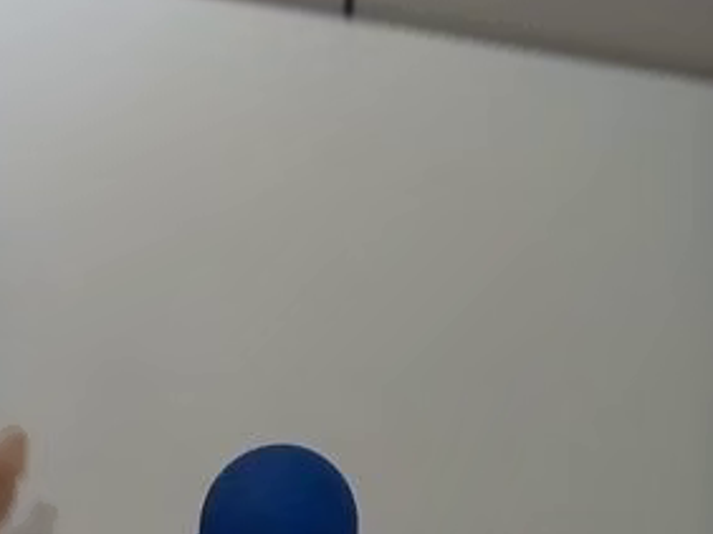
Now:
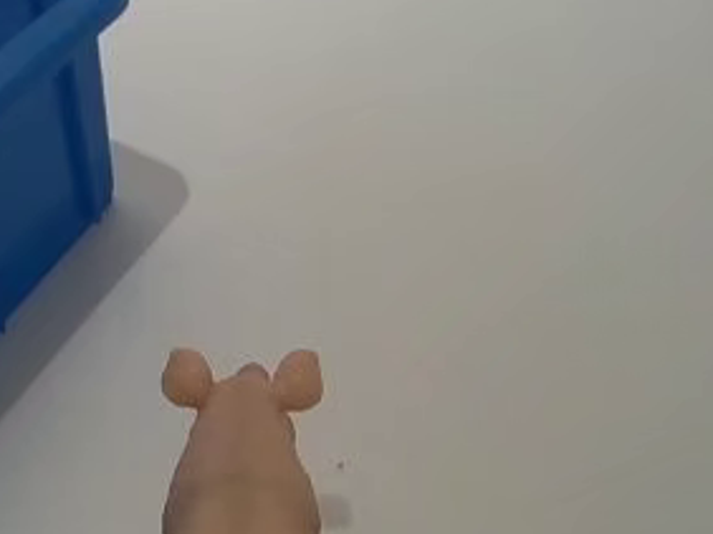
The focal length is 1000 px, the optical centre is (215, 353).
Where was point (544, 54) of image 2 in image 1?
[257, 135]
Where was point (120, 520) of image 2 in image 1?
out of view
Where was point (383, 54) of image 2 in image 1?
[113, 143]
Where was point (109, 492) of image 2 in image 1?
out of view
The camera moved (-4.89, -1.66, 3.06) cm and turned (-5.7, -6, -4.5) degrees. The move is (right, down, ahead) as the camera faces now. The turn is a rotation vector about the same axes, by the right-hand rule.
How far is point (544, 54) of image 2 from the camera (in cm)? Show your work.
In image 1: (257, 135)
Lens distortion: small
With the camera's turn undone = (257, 135) rotated by (5.7, 6, 4.5) degrees = (387, 33)
Disparity in x = 387 - 544 = -157 px
Pixels from centre = 387 - 215 = 172 px
Depth = (focal length * move right - pixels from centre * move ahead) / disparity = (1000 * (-4.89) - 172 * 3.06) / (-157) = (-4890 - 526.32) / (-157) = -5416.32 / (-157) = 34.5 cm
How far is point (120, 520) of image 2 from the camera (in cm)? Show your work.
In image 1: out of view, so can't triangulate
Depth by eye: about 22.7 cm
